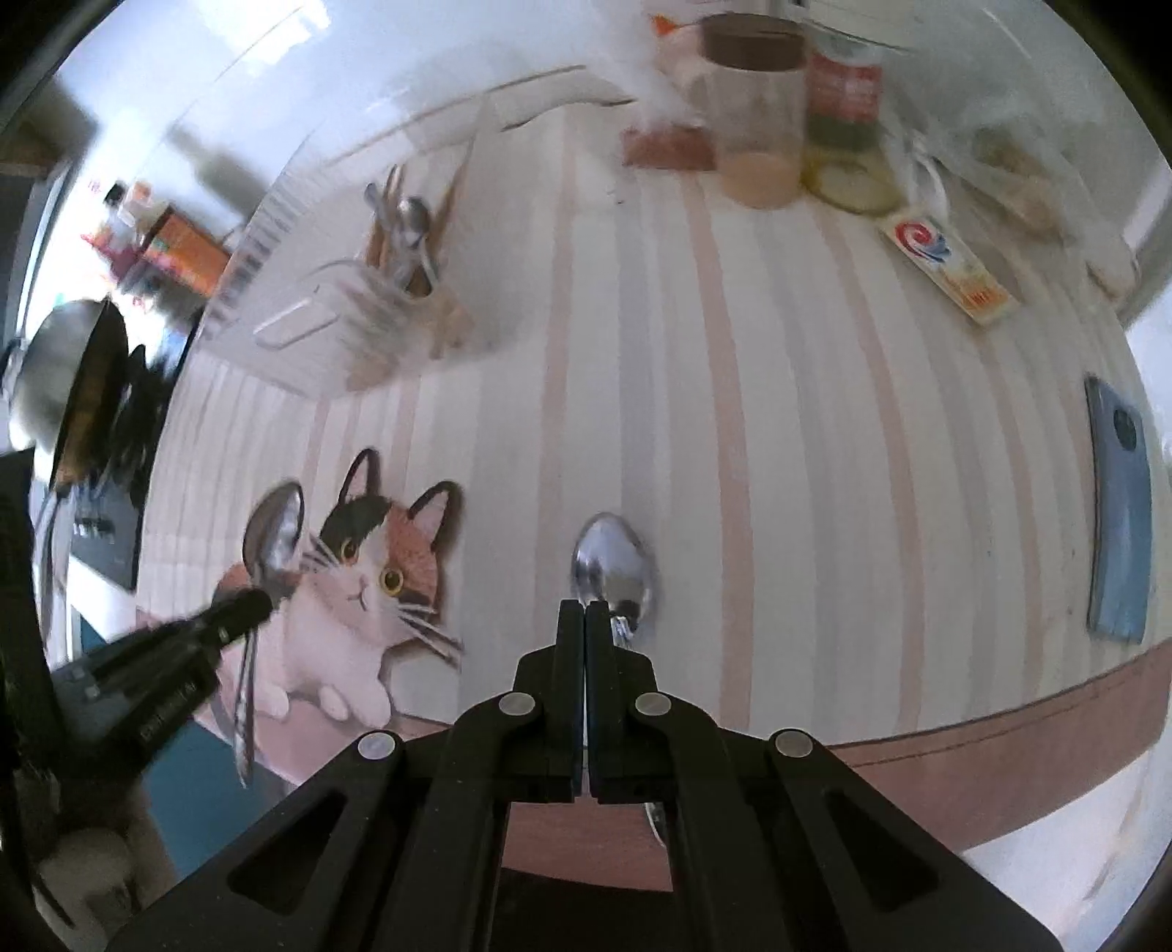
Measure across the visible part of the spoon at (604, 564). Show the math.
Real span ≈ 4.8 cm
Opposite edges: (580, 535), (649, 616)
Span in pixels = √((649 - 580)² + (616 - 535)²) = 106 px
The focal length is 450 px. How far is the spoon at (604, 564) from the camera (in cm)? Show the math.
Depth = focal length · real span / span in pixels = 450 · 4.8 / 106 = 20.4 cm
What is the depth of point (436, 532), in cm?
23.1
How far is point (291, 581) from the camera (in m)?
0.254
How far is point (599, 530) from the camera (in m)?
0.204
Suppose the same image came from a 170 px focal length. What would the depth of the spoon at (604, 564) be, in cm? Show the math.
Depth = focal length · real span / span in pixels = 170 · 4.8 / 106 = 7.7 cm
